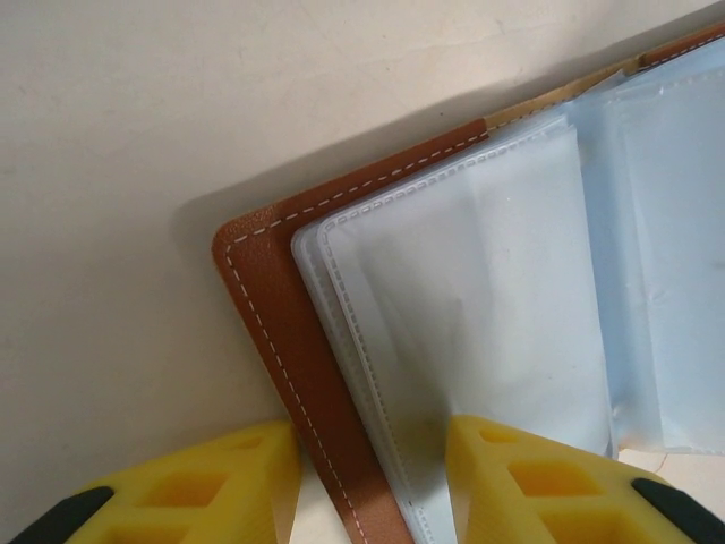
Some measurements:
Q: Along the viewing direction, how far away is pixel x=701, y=376? Use inches. A rough figure will do.
A: approximately 5 inches
Q: How far away does pixel x=241, y=333 sit from the point where this was shot? Use inches. A rough figure will do.
A: approximately 3 inches
Q: Identify whichever of pixel x=448, y=458 and pixel x=625, y=251 lies farther from the camera.
A: pixel x=625, y=251
Q: Compared with pixel x=492, y=257, is pixel x=241, y=528 closer to the camera? (Y/N)
A: Y
Q: Please report the distance between the lens and pixel x=546, y=300. Use inches. A rough figure will do.
A: approximately 4 inches
